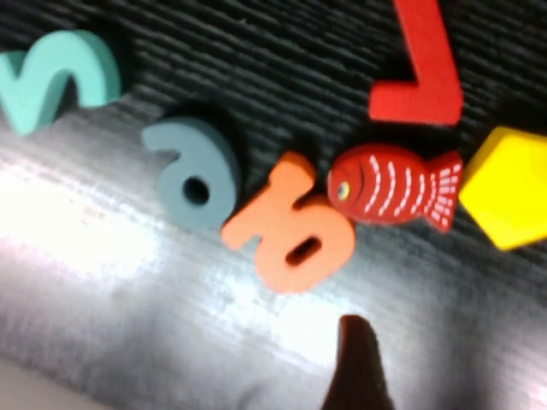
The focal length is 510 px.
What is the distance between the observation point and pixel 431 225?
17.5 centimetres

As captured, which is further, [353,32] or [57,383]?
[57,383]

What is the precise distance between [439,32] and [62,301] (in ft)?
0.562

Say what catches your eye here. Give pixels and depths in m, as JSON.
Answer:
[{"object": "small flat yellow pentagon", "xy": [508, 183], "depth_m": 0.153}, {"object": "grey-blue numeral", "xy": [192, 171], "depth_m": 0.170}, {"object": "orange numeral", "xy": [291, 225], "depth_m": 0.173}, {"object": "red fish", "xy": [393, 189], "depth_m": 0.159}]

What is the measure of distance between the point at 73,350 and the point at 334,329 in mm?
112

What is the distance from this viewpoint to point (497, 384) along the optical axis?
0.193m

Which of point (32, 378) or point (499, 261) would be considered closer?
point (499, 261)

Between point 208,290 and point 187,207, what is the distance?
38 millimetres

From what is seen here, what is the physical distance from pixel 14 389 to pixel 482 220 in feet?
0.679

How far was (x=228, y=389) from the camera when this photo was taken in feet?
0.706

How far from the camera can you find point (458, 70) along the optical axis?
15.5 centimetres

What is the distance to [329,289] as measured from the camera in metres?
0.190

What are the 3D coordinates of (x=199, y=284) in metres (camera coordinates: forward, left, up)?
(0.199, 0.026, -0.028)

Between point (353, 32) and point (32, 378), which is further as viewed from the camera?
point (32, 378)

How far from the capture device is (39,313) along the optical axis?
21.7 centimetres

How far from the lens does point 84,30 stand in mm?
169

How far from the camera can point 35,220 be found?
0.201m

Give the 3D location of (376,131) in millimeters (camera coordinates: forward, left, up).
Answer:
(166, -35, 26)
